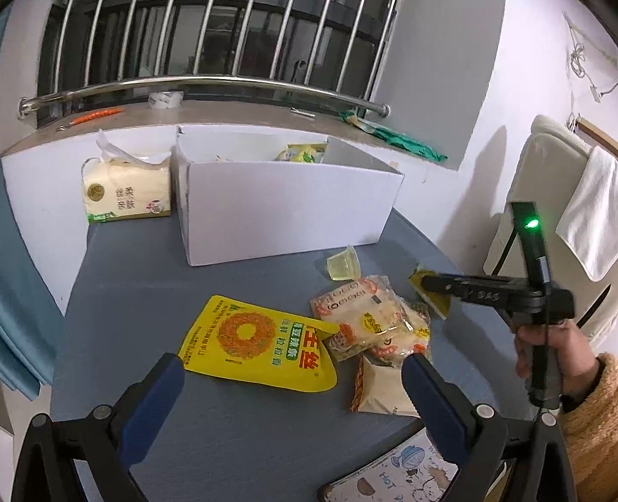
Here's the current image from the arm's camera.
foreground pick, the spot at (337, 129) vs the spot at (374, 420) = The spot at (374, 420)
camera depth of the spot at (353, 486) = 12 centimetres
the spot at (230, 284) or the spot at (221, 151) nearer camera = The spot at (230, 284)
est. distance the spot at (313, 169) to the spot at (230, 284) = 15 centimetres
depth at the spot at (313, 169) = 27 centimetres
